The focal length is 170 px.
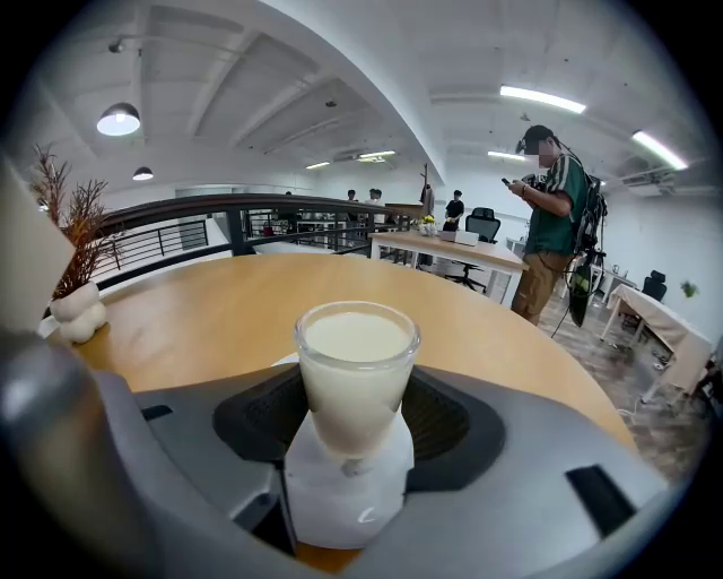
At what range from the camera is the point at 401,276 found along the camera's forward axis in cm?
39.7

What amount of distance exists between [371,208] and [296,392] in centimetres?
171.1

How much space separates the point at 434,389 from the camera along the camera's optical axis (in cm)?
6.7

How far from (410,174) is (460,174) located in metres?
1.733

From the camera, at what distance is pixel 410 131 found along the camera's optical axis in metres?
1.839

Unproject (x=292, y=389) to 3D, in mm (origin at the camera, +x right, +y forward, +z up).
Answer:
(-33, 75, -53)

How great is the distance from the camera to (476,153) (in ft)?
12.845

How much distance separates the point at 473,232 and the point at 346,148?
5.266 metres

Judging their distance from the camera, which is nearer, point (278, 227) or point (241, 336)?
point (241, 336)

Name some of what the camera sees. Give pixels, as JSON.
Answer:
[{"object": "cup", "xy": [356, 363]}]

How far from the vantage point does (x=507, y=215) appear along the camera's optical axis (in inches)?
160.89

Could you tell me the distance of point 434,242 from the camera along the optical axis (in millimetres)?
1009

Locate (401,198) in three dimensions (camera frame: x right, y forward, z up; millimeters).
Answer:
(1658, 5921, 3247)

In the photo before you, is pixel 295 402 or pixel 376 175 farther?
pixel 376 175

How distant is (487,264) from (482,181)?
5.779 metres

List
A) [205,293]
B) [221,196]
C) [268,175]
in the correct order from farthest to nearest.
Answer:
[268,175] > [221,196] > [205,293]

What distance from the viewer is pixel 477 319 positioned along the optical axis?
23.3 centimetres

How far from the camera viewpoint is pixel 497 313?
24.7 centimetres
